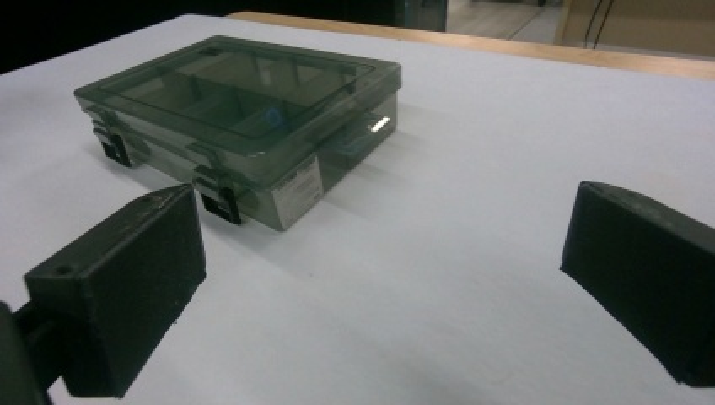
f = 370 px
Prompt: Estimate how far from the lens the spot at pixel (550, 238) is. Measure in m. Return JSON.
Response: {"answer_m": 0.180}

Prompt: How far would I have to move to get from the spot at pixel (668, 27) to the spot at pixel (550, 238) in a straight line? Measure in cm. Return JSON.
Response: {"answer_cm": 139.7}

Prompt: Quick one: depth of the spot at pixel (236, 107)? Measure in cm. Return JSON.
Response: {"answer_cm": 26.1}

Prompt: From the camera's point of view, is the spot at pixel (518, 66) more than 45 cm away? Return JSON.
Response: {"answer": false}

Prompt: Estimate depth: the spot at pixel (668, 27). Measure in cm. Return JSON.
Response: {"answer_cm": 112.5}

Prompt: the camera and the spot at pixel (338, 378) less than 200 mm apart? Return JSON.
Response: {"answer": true}

